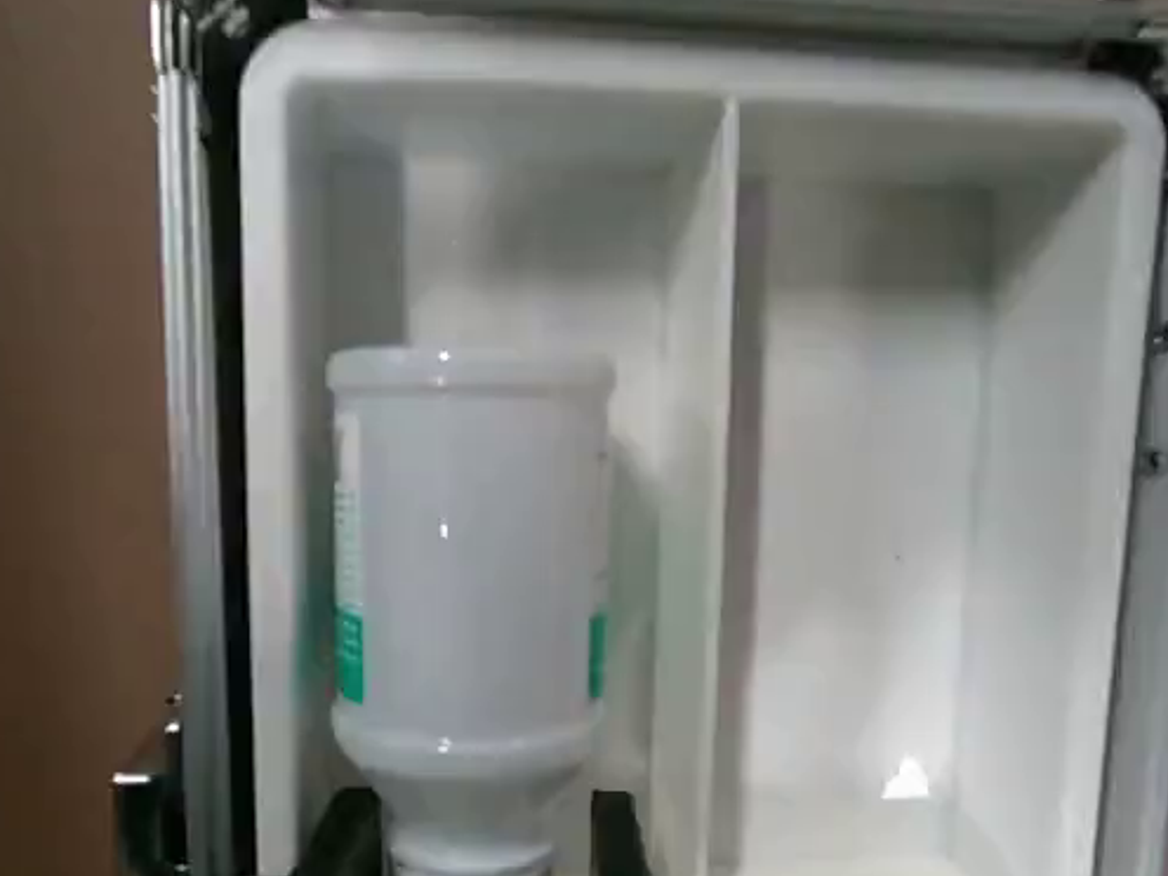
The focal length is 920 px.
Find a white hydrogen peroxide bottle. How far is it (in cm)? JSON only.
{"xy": [469, 575], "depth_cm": 12.5}
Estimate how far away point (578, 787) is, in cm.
17.8
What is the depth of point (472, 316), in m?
0.16
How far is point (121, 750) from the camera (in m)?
0.25
